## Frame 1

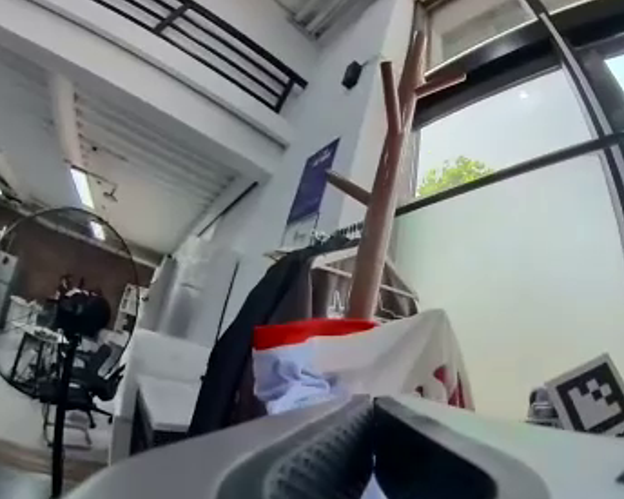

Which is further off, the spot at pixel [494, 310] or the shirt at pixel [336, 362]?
The spot at pixel [494, 310], it's more distant.
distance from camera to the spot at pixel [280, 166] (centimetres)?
About 209.5 cm from the camera.
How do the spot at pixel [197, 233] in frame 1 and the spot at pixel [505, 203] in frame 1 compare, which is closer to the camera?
That's the spot at pixel [505, 203] in frame 1.
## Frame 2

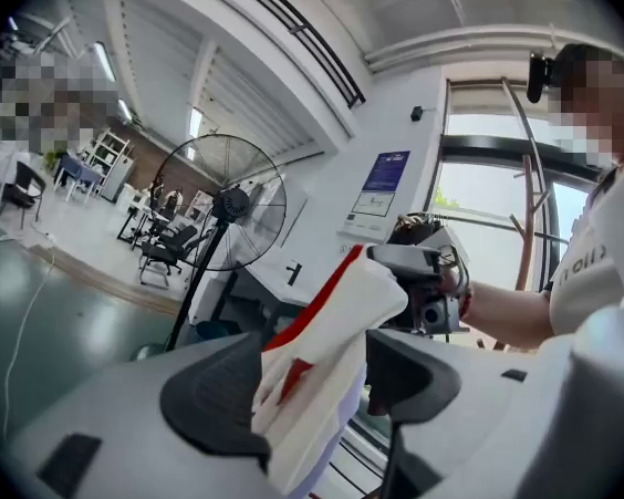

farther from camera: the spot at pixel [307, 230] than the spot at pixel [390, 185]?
yes
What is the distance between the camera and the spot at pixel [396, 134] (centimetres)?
133.6 cm.
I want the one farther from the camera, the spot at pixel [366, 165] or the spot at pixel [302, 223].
The spot at pixel [302, 223] is further away.
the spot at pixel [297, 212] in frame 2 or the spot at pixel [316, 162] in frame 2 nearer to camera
The spot at pixel [297, 212] in frame 2 sits closer.
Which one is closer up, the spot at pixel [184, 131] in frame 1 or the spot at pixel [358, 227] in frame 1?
The spot at pixel [358, 227] in frame 1 is nearer the lens.
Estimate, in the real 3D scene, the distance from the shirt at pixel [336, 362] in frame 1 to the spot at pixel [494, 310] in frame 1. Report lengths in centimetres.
About 80.7 cm.
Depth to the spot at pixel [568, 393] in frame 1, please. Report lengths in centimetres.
It's roughly 13.9 cm from the lens.
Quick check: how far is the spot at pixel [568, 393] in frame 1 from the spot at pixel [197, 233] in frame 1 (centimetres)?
My estimate is 428.5 cm.
